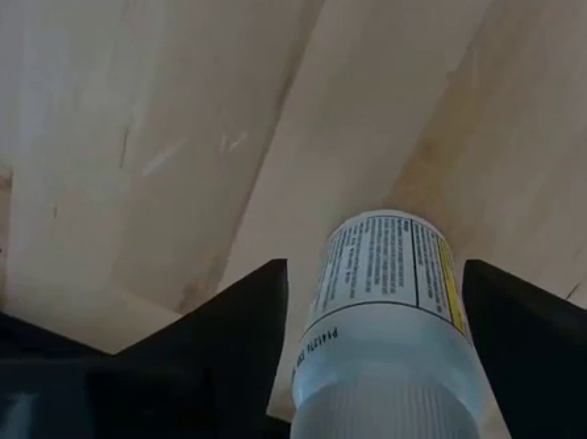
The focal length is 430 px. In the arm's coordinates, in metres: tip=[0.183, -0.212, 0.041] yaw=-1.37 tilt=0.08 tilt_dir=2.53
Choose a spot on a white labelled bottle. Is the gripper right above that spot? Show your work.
White labelled bottle: pixel (382, 300)
Going straight down, the gripper lands at: (382, 279)
Gap right in the image ≈ 0.000 m
Gap up in the image ≈ -0.004 m
Image right, in the arm's axes = (cos(yaw), sin(yaw)) = (cos(-1.37), sin(-1.37)) = (0.199, -0.980)
Image up, in the arm's axes = (-sin(yaw), cos(yaw)) = (0.980, 0.199)
Move = gap right · image right + gap up · image up = 0.000 · (0.199, -0.980) + (-0.004) · (0.980, 0.199) = (-0.004, -0.001) m
Target = tip + move = (0.183, -0.212) + (-0.004, -0.001) = (0.179, -0.213) m
Distance to move = √((-0.004)² + (-0.001)²) = 0.004 m
Lined up (within 0.02 m)? 0.004 < 0.02, so yes
